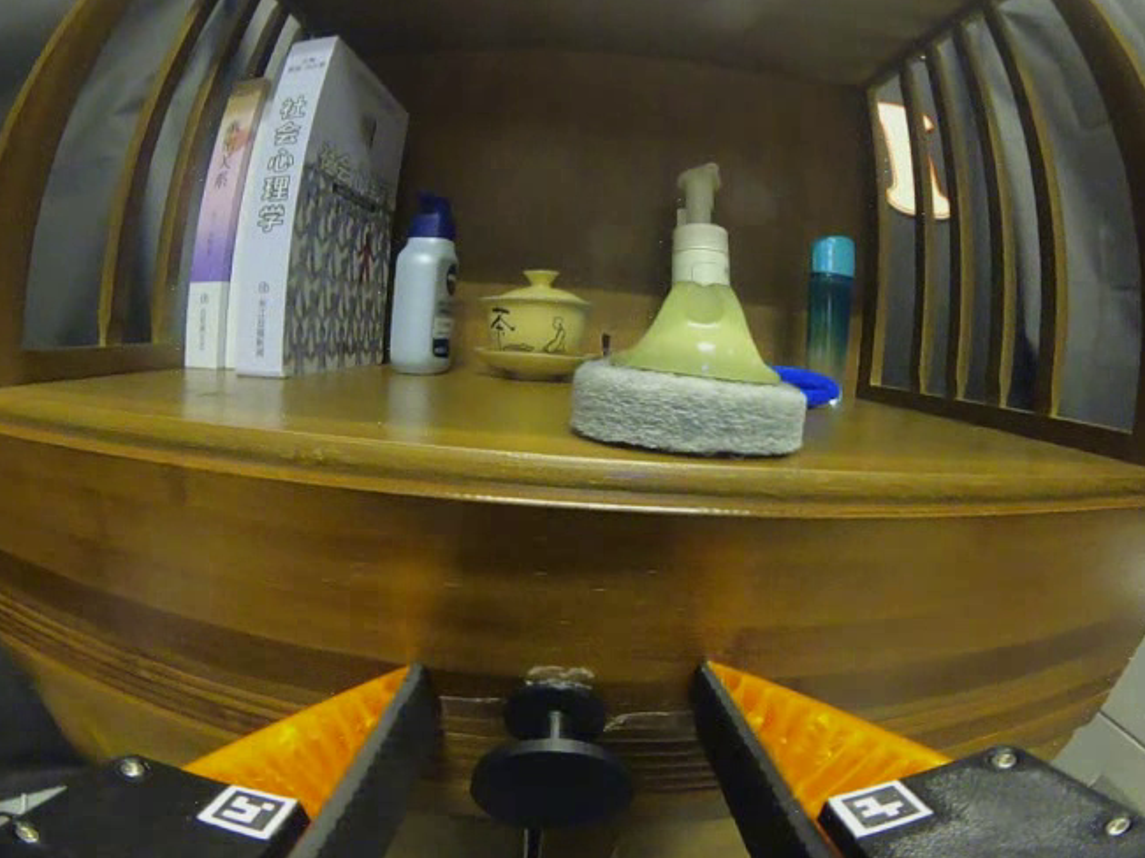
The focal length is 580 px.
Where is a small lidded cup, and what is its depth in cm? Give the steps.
Location: (532, 324)
Edges: (484, 325), (588, 325)
Size in the image = 588 - 484 = 104 px
True size ≈ 6.7 cm
Distance from the camera = focal length * true size / size in the image = 580 * 6.7 / 104 = 37.4 cm
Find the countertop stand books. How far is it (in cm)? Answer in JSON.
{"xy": [292, 215], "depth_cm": 27.2}
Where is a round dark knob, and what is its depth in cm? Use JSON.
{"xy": [551, 760], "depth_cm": 10.5}
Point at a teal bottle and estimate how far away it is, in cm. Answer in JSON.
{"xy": [831, 301], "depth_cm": 38.1}
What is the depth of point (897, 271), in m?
0.413
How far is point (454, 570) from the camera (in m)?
0.141
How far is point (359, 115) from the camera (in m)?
0.315
